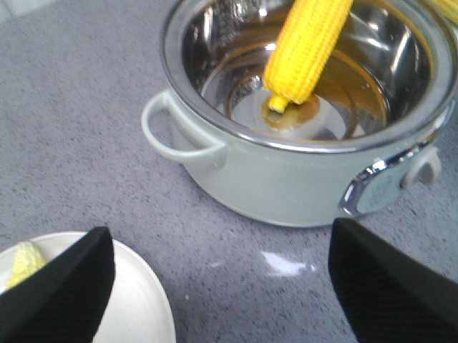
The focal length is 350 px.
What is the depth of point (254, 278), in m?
0.300
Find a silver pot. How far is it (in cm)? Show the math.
Pixel: (287, 194)
Opposite edges: (142, 113), (451, 113)
Size in pixels = 451 - 142 = 309 px
Actual size ≈ 21.8 cm
Distance from the camera = focal length × actual size / size in pixels = 350 × 21.8 / 309 = 24.7 cm
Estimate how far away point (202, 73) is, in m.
0.361
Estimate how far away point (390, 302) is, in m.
0.080
